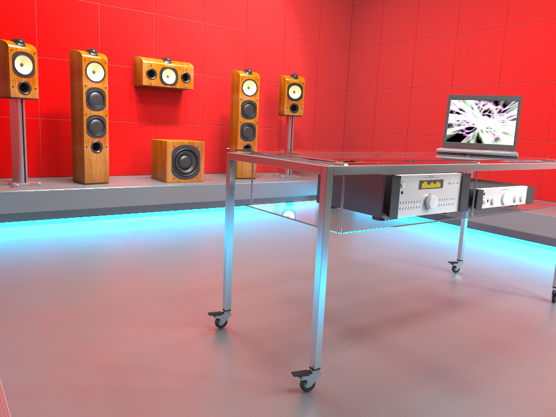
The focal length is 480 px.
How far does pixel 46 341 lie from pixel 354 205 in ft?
3.85

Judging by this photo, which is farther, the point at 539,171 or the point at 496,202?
the point at 539,171

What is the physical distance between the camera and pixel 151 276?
2.43m

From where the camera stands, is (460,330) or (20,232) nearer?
(460,330)

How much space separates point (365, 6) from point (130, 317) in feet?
16.2

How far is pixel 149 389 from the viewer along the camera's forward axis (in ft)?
4.63

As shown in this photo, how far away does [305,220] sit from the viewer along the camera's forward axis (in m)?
1.57

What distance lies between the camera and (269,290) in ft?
7.55

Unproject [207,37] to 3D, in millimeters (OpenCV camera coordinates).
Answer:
(-701, -1704, 4804)

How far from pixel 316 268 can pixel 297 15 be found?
463 centimetres

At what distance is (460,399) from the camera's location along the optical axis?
1.43 meters

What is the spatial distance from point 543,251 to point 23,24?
170 inches

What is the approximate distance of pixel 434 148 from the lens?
5.02 metres

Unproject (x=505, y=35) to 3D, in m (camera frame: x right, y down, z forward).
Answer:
(2.05, -1.56, 4.34)

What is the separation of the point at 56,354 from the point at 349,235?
2.38m

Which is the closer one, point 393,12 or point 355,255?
point 355,255

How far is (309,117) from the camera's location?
572 cm

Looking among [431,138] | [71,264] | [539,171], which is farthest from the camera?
[431,138]

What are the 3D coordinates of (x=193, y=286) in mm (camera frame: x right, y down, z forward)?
(-406, 374, 2314)

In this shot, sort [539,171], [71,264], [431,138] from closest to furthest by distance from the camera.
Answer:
[71,264]
[539,171]
[431,138]

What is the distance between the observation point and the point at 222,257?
2.85 m

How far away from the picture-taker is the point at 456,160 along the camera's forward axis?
166 cm

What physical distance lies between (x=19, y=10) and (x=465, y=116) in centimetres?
350
